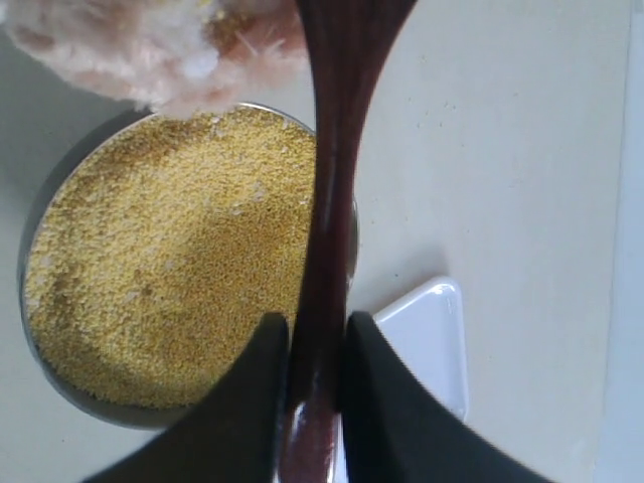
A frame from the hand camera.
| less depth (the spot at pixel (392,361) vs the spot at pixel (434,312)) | The spot at pixel (392,361). |
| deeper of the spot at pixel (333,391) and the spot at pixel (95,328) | The spot at pixel (95,328). |
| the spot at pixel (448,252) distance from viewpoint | 42 cm. |
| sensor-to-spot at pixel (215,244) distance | 24 cm. |
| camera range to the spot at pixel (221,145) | 21 cm. |
